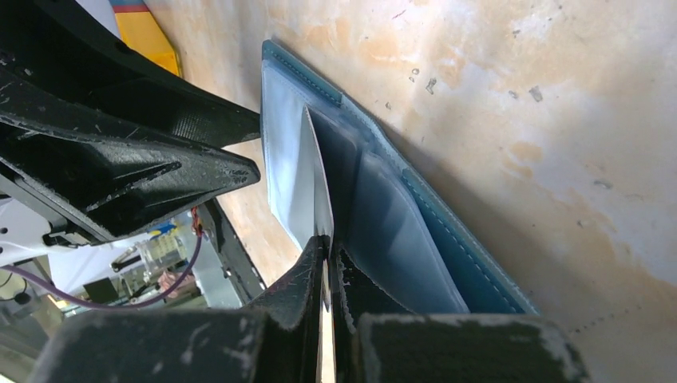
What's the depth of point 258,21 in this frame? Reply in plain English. The camera sees point 258,21 at a depth of 166 millimeters.
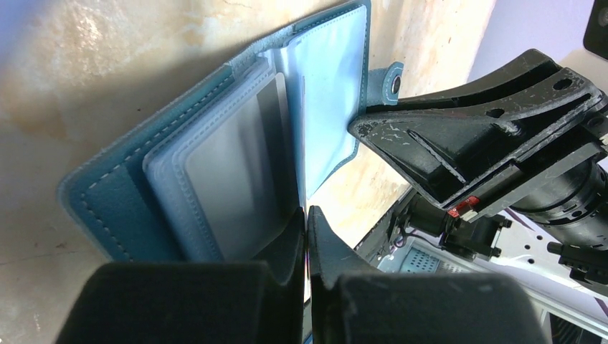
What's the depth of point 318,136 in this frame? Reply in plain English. The camera sees point 318,136 at a depth of 164 millimeters.
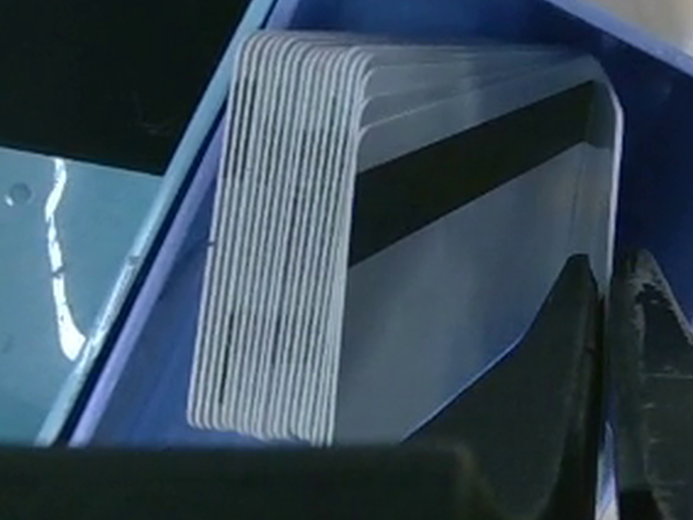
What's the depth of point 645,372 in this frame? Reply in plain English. The camera sees point 645,372 at a depth of 97 millimeters.
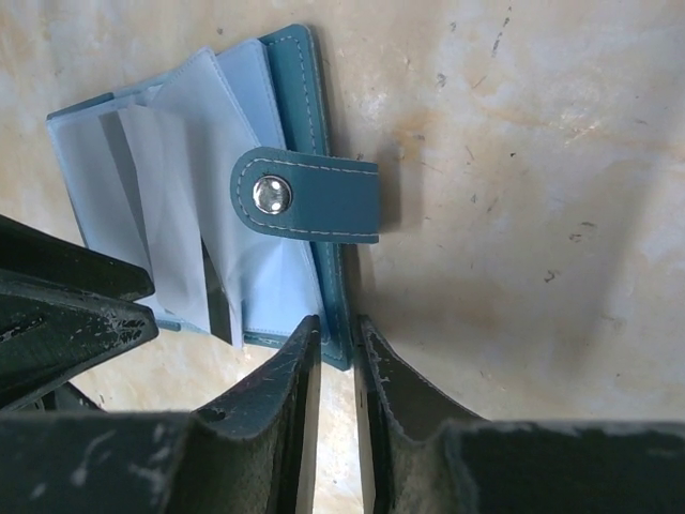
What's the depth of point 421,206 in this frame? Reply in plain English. The camera sees point 421,206 at a depth of 128 millimeters.
